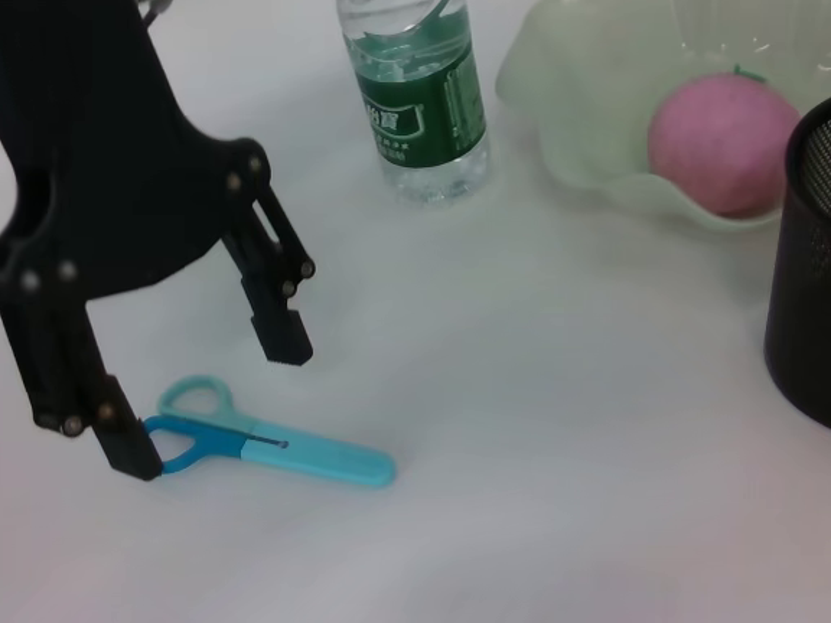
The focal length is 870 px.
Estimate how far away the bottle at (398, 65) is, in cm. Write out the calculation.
Actual size ≈ 5.6 cm
Edges: (355, 73), (472, 54)
Size in pixels = √((472 − 355)² + (73 − 54)²) = 119 px
Distance = focal length × actual size ÷ size in pixels = 870 × 5.6 ÷ 119 = 40.9 cm
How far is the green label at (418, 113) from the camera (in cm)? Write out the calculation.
Actual size ≈ 5.5 cm
Edges: (373, 127), (481, 96)
Size in pixels = √((481 − 373)² + (127 − 96)²) = 112 px
Distance = focal length × actual size ÷ size in pixels = 870 × 5.5 ÷ 112 = 42.7 cm
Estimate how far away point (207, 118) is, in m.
0.570
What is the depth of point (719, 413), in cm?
34.7
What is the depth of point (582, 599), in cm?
31.0
